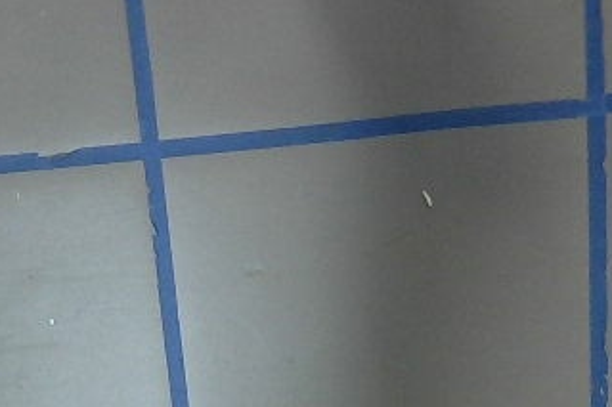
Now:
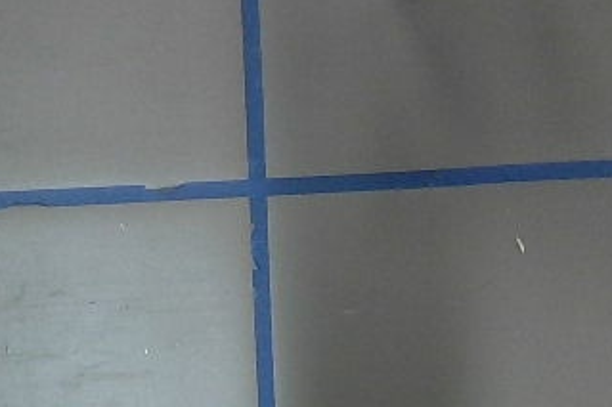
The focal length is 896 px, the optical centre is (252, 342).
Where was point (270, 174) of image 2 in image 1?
[163, 136]
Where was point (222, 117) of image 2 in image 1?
[111, 80]
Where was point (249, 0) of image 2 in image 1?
out of view
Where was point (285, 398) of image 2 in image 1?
[195, 365]
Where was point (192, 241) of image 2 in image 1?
[89, 209]
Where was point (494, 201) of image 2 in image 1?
[396, 154]
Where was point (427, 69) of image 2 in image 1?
[317, 18]
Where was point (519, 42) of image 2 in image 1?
out of view
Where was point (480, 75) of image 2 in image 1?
[374, 21]
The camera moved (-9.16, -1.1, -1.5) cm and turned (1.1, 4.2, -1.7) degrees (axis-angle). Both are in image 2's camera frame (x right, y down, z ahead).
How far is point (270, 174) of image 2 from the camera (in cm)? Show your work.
Same point in image 1: (163, 136)
Lens distortion: small
Without the rotation = (163, 136) rotated by (-1.1, -4.2, 1.7) degrees = (103, 149)
Disparity in x = 103 - 270 = -167 px
Pixels from centre = 103 - 252 = -149 px
Depth = (focal length × move right - pixels from centre × move ahead) / disparity = (896 × (-9.16) - (-149) × (-1.5)) / (-167) = (-8207.36 - 223.5) / (-167) = -8430.86 / (-167) = 50.5 cm
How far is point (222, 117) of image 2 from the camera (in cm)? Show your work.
Same point in image 1: (111, 80)
Lens distortion: small
Without the rotation = (111, 80) rotated by (-1.1, -4.2, 1.7) degrees = (51, 90)
Disparity in x = 51 - 222 = -171 px
Pixels from centre = 51 - 252 = -201 px
Depth = (focal length × move right - pixels from centre × move ahead) / disparity = (896 × (-9.16) - (-201) × (-1.5)) / (-171) = (-8207.36 - 301.5) / (-171) = -8508.86 / (-171) = 49.8 cm
